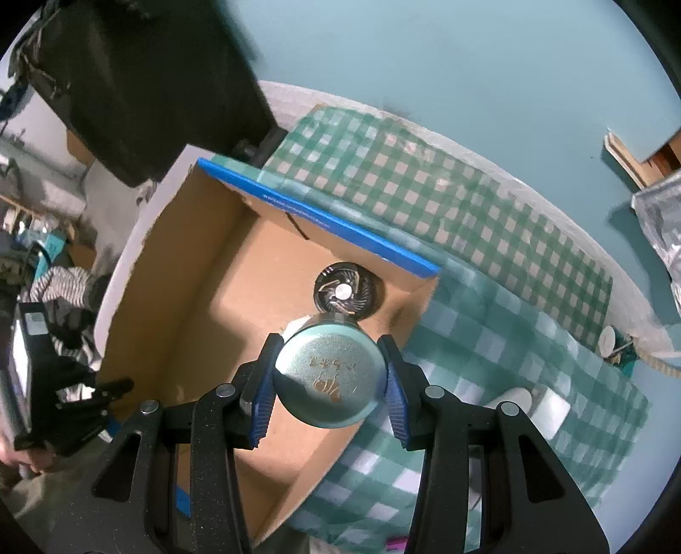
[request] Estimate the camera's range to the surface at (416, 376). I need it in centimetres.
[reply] Maybe 9 cm.
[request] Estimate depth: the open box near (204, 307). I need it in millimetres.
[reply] Roughly 292 mm.
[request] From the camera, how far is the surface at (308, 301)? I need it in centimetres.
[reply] About 28 cm.
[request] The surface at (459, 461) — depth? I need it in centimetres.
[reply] Estimated at 5 cm.
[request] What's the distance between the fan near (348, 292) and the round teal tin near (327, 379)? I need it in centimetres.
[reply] Somewhere around 15 cm.
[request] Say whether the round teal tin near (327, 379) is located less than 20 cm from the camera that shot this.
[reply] yes
